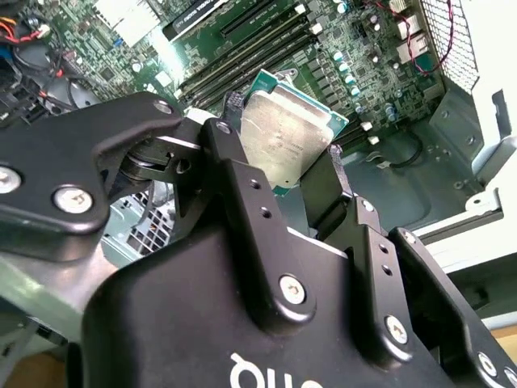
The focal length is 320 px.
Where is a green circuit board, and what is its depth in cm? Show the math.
Position in the image: (157, 65)
Edge pixels: (63, 35), (415, 70)
Span in pixels = √((415 − 63)² + (70 − 35)²) = 354 px
Physical span ≈ 34.7 cm
Depth = focal length × physical span / span in pixels = 320 × 34.7 / 354 = 31.4 cm
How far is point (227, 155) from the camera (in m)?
0.101
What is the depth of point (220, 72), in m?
0.319
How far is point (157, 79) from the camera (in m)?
0.331
